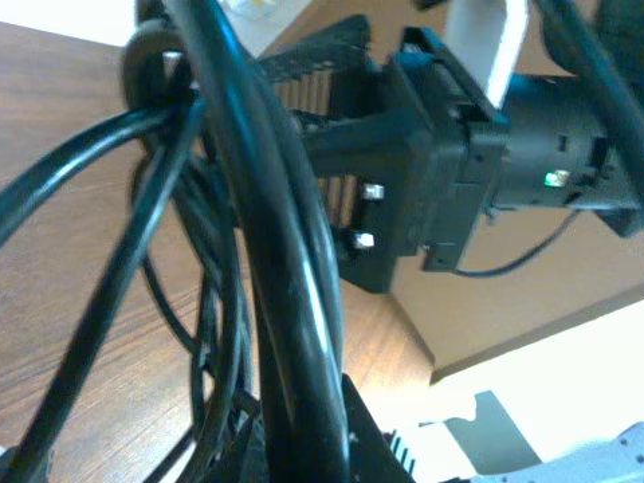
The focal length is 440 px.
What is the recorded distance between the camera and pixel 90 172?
1.640 ft

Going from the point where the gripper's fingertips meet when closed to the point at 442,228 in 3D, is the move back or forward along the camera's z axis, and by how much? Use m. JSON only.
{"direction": "forward", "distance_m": 0.057}

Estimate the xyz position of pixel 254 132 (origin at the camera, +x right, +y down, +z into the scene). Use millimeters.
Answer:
(-9, -15, 61)

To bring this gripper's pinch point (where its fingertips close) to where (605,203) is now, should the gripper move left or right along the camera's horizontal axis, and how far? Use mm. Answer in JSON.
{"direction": "right", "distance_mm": 122}

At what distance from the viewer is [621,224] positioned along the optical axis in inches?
7.96

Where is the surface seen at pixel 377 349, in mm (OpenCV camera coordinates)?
(103, 200, 807)

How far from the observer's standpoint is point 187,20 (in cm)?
6.4

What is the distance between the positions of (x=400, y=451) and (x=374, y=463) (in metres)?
0.67

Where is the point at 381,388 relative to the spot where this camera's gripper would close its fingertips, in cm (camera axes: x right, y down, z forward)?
(10.3, 21.7, 64.9)

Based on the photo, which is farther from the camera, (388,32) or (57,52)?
(388,32)

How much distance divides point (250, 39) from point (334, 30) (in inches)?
30.95

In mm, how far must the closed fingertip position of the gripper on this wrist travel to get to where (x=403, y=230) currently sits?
68

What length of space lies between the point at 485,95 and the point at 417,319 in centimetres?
89.4

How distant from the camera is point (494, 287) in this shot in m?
0.92

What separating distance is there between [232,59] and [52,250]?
0.43 m

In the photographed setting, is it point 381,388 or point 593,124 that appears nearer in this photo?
point 593,124

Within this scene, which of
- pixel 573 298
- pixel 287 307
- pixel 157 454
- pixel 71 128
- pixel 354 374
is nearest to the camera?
pixel 287 307

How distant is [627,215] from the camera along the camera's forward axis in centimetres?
19.6

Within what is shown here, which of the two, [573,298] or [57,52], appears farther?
[573,298]

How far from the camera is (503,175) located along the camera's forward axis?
6.65 inches

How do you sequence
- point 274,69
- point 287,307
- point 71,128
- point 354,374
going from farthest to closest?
point 354,374, point 71,128, point 274,69, point 287,307

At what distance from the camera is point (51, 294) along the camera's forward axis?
0.39 meters

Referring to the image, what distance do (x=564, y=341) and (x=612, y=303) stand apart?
114 millimetres

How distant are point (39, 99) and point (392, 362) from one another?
689 millimetres

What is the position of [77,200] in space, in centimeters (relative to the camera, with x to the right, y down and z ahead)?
(-26.4, -4.4, 46.4)

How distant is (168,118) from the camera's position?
0.10 metres

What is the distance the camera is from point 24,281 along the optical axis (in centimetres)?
37.6
